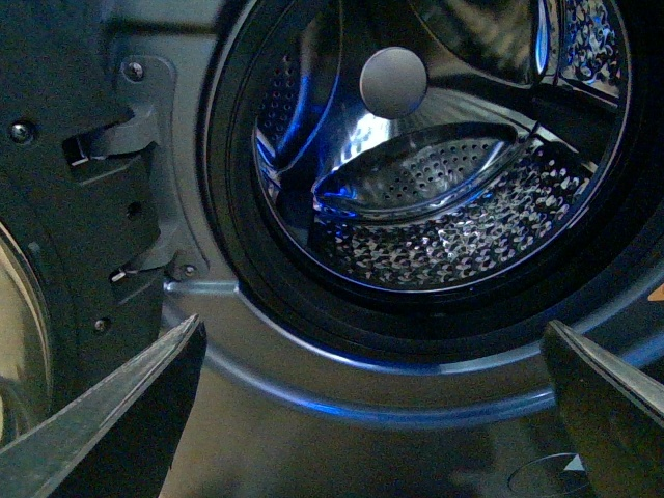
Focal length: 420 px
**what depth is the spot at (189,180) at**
0.273 m

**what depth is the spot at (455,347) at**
0.387 m

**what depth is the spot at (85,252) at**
0.218 m

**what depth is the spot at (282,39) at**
0.235 m

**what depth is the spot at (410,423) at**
0.415 m

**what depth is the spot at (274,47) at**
0.236 m

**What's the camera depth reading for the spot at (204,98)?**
0.246 m

